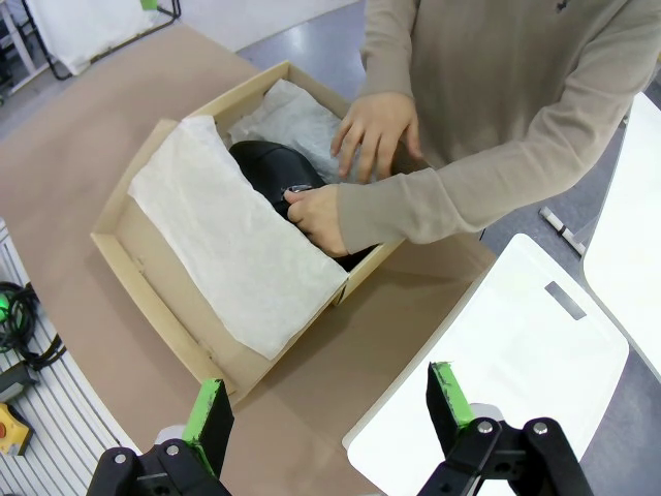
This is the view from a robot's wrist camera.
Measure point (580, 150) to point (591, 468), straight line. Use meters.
1.664
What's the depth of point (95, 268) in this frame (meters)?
0.508
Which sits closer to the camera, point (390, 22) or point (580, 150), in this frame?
point (580, 150)
